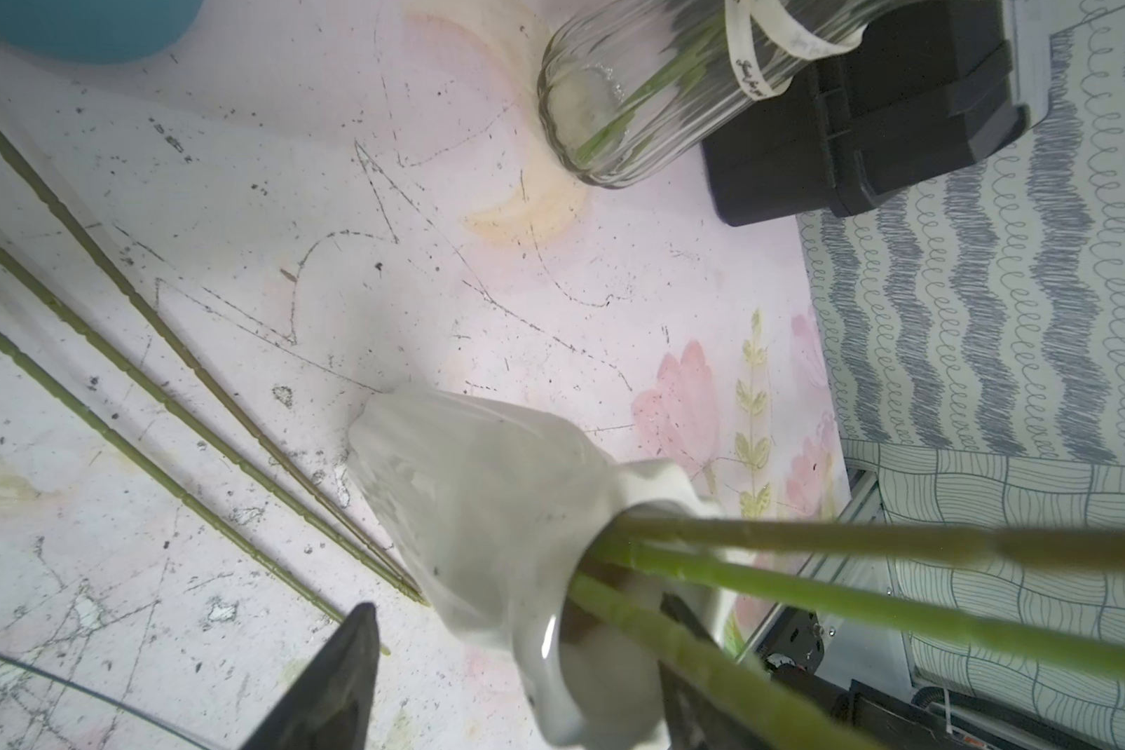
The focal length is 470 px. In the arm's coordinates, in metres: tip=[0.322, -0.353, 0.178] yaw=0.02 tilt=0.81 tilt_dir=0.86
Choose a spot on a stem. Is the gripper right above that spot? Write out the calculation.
Stem: pixel (773, 706)
Going straight down, the gripper lands at: (518, 627)
Error right in the image ≈ 0.009 m
Error up in the image ≈ 0.005 m, ignoring height (the point only appears below the landing spot because of the viewpoint)
Image right, in the arm's axes = (cos(yaw), sin(yaw)) = (cos(0.02), sin(0.02)) = (1.000, 0.020)
Image up, in the arm's axes = (-sin(yaw), cos(yaw)) = (-0.020, 1.000)
Move = error right · image right + error up · image up = 0.009 · (1.000, 0.020) + 0.005 · (-0.020, 1.000) = (0.009, 0.005) m
Goal = tip + move = (0.322, -0.353) + (0.009, 0.005) = (0.331, -0.348) m
Distance to move = √(0.009² + 0.005²) = 0.010 m
Lined up (within 0.02 m)? 0.010 < 0.02, so yes
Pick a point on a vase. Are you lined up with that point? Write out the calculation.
Vase: pixel (642, 84)
Going straight down, the gripper lands at: (518, 627)
Error right in the image ≈ 0.133 m
Error up in the image ≈ 0.202 m
Image right, in the arm's axes = (cos(yaw), sin(yaw)) = (cos(0.02), sin(0.02)) = (1.000, 0.020)
Image up, in the arm's axes = (-sin(yaw), cos(yaw)) = (-0.020, 1.000)
Move = error right · image right + error up · image up = 0.133 · (1.000, 0.020) + 0.202 · (-0.020, 1.000) = (0.129, 0.205) m
Goal = tip + move = (0.322, -0.353) + (0.129, 0.205) = (0.451, -0.148) m
Distance to move = √(0.129² + 0.205²) = 0.242 m
Lined up (within 0.02 m)? 0.242 ≥ 0.02, so no
